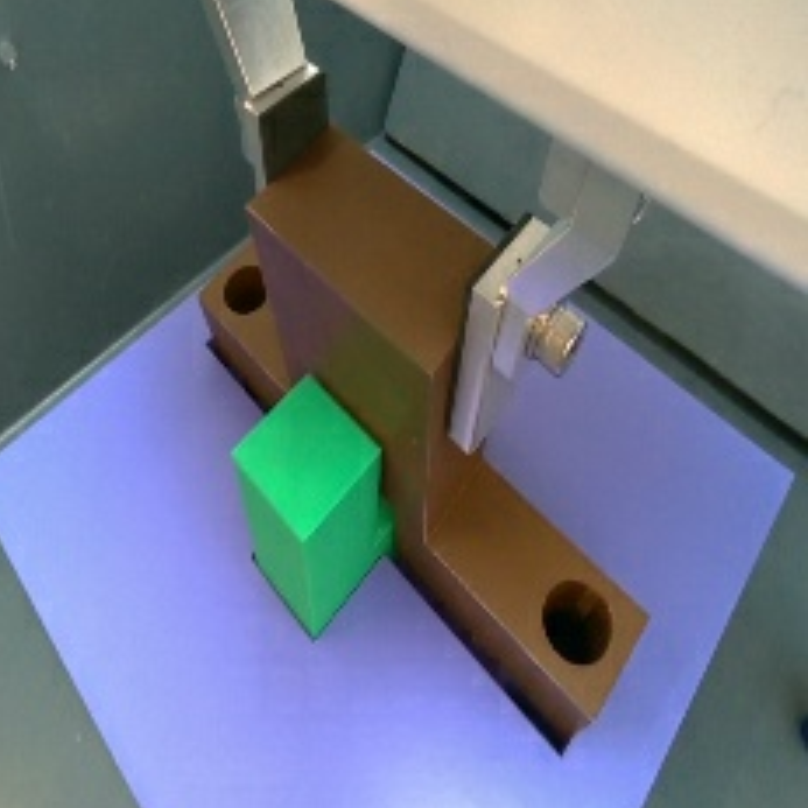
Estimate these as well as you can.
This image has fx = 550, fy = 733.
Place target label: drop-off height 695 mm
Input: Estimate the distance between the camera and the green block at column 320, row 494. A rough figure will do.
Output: Approx. 15 centimeters.
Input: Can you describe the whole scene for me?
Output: A brown part with a tall middle section and a lower, holed flange on each side sits between two metal gripper fingers. A bright green block stands in front of it on a bluish-purple sheet. Dark grey-green surfaces surround the sheet, and a pale piece of the gripper crosses the top right.
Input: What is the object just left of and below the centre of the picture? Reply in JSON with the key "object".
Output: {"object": "green block"}
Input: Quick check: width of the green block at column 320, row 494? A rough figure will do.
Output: Approx. 6 centimeters.
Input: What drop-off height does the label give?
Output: The label gives a drop-off height of 695 mm.
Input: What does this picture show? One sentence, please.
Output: A two-fingered gripper is positioned around a brown stepped part with two holes, with a green block beside it on a bluish-purple surface.
